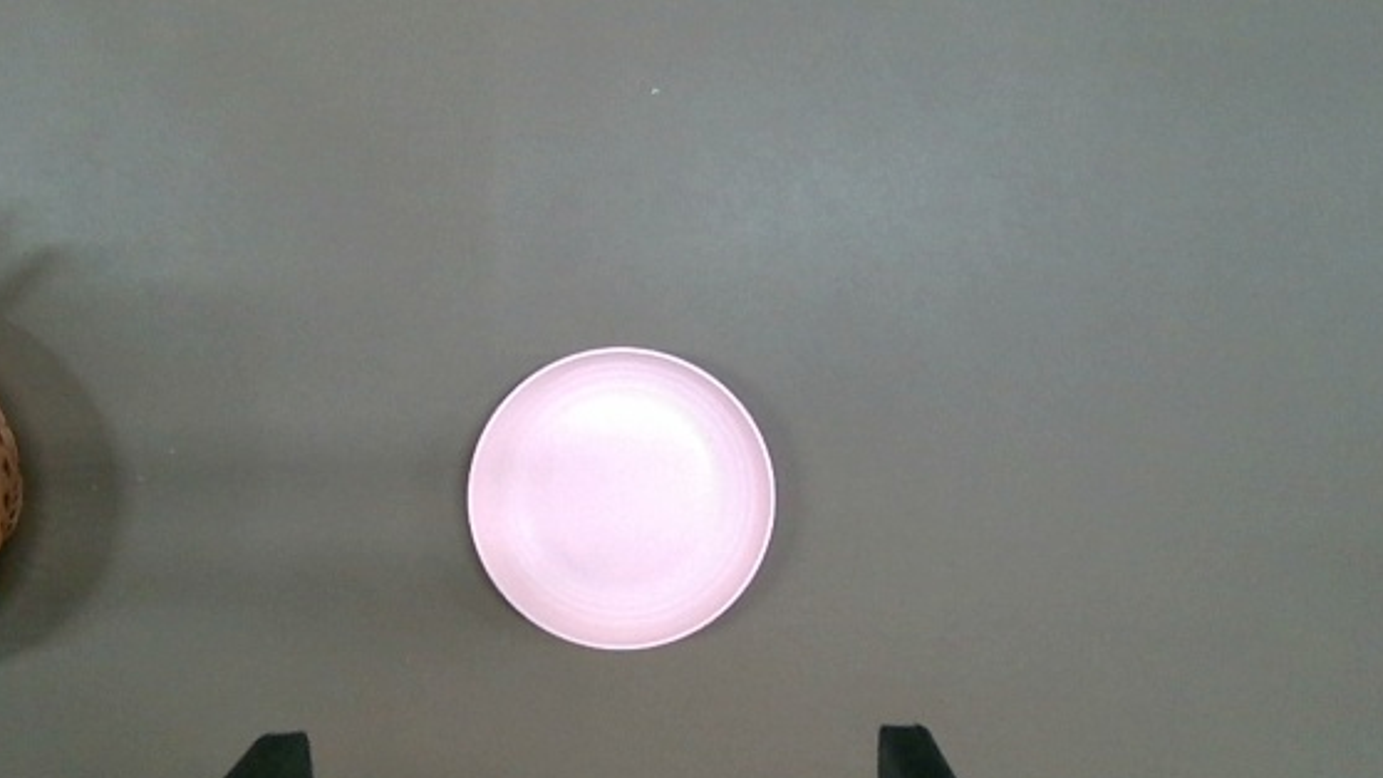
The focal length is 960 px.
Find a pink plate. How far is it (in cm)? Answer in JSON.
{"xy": [618, 481], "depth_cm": 63.3}
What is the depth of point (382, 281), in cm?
62.6
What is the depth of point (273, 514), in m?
0.640
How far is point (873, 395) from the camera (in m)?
0.636
